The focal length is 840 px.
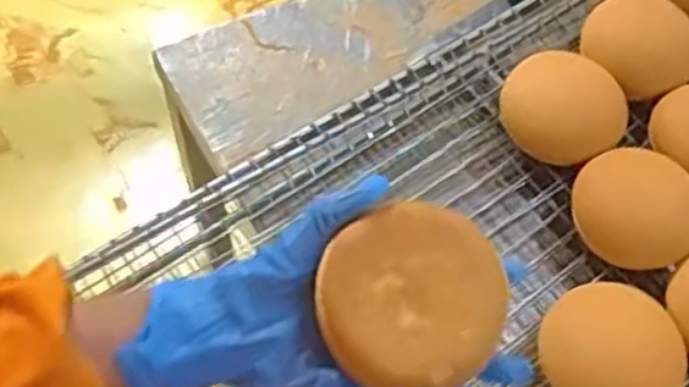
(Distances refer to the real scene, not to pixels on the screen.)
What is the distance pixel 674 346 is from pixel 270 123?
0.359 meters

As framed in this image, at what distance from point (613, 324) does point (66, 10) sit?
1.561 m

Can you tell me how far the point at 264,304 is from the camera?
0.429 m

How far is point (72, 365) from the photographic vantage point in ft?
1.343

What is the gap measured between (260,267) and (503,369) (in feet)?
0.449

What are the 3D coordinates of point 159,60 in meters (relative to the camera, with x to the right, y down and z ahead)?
(-0.153, -0.111, 0.718)

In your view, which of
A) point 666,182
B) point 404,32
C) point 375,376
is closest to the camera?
point 375,376

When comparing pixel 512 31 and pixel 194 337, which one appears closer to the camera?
pixel 194 337

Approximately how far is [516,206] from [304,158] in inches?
6.72

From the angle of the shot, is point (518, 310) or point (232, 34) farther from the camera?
point (232, 34)

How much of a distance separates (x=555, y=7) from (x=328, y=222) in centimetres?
43.0

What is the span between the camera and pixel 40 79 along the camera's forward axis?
1.757 meters

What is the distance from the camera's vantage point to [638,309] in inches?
21.84

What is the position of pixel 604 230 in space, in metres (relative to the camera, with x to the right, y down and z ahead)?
(0.196, 0.027, 0.617)

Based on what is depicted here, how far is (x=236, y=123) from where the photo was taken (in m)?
0.694

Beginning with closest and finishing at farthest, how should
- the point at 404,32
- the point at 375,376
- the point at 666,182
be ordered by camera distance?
the point at 375,376, the point at 666,182, the point at 404,32

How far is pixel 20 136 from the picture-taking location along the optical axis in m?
1.704

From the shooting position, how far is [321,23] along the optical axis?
748 millimetres

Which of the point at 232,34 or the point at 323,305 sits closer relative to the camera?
the point at 323,305

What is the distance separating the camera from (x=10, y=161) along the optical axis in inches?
66.62

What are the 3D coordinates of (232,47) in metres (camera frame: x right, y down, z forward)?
(-0.095, -0.126, 0.734)

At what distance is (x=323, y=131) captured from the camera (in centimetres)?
67.0

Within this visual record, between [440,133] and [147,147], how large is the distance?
1.132 meters
